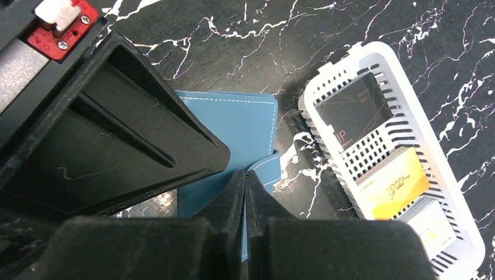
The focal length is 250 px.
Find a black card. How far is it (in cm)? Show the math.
Location: (355, 110)
Endpoints: (342, 89), (369, 132)
Size in the image = sqrt((369 - 342)^2 + (132 - 89)^2) = 51 px
Real size ≈ 5.4 cm
Depth = focal length * real size / size in the image = 250 * 5.4 / 51 = 26.5 cm
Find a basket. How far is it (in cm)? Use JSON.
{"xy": [406, 130], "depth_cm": 27.2}
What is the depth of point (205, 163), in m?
0.126
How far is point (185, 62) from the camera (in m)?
0.234
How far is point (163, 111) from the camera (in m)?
0.107
